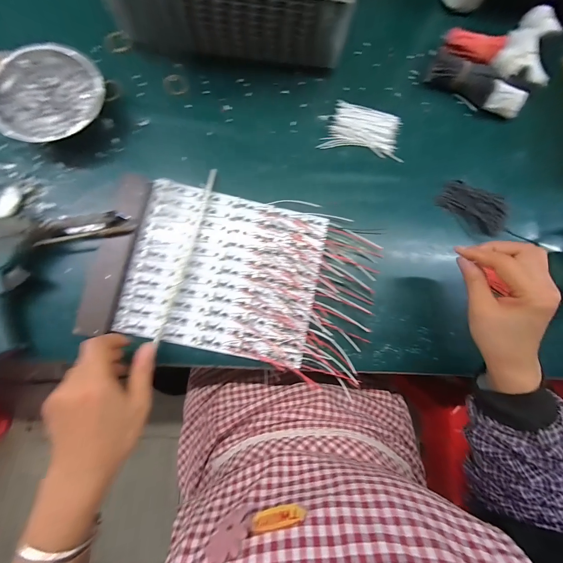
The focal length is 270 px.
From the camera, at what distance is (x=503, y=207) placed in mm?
377

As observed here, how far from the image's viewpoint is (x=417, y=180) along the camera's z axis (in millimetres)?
387

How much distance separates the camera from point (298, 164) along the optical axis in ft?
1.26

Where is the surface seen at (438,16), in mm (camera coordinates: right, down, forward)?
(291, -491, 498)

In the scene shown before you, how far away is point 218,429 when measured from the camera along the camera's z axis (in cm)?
36.1

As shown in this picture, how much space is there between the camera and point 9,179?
0.34 metres

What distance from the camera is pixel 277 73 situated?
393mm

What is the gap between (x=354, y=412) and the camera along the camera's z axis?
378 mm

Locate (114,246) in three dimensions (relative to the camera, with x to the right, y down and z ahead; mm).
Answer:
(-195, -41, 314)

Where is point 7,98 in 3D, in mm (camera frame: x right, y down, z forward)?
(-330, -220, 324)

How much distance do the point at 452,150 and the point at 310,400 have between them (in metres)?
0.42

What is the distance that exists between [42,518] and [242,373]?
0.775ft

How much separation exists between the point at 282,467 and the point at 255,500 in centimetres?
3.8

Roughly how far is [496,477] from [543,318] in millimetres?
190

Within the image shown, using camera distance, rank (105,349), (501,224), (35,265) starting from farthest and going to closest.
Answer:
1. (501,224)
2. (35,265)
3. (105,349)

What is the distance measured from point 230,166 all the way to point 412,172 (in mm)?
261

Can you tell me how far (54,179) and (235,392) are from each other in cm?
37.0

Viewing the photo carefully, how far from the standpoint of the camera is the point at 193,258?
335 mm

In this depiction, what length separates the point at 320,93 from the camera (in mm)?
395

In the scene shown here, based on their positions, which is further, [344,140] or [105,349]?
[344,140]

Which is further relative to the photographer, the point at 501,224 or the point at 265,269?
the point at 501,224

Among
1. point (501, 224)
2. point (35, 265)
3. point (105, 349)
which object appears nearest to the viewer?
point (105, 349)

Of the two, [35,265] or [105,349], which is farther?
[35,265]
